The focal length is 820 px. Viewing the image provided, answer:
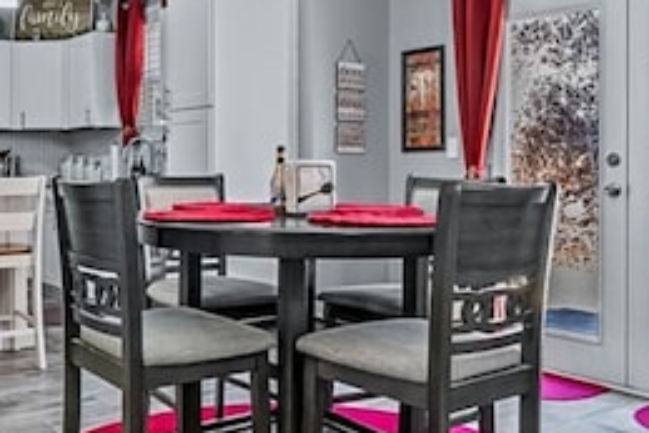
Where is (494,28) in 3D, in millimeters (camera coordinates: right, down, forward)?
(866, -988, 4399)

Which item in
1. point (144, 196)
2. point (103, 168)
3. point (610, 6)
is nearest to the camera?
point (144, 196)

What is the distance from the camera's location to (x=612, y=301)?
13.8 ft

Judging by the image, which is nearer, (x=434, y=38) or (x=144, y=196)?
(x=144, y=196)

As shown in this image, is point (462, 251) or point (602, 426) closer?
point (462, 251)

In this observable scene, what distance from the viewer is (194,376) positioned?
202 centimetres

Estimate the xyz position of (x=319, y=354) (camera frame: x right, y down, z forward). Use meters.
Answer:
(-0.02, 0.33, 2.05)

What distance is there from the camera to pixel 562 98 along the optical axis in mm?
4325

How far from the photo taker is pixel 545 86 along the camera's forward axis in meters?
4.38

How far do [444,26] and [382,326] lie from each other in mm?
2916

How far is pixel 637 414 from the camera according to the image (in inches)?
149

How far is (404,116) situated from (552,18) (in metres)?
1.04

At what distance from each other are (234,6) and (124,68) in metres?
1.81

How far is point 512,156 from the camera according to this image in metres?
4.51

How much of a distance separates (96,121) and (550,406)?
407 centimetres

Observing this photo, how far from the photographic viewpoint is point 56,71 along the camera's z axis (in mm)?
6604

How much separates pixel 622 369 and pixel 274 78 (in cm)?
234

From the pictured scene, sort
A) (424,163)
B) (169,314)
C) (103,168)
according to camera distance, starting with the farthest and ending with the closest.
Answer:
(103,168), (424,163), (169,314)

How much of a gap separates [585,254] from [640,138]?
63cm

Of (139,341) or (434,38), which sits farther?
(434,38)

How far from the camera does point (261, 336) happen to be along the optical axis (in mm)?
2157

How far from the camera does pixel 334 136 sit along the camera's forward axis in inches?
191

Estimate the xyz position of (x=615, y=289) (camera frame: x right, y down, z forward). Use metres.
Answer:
(1.35, 0.33, 4.18)
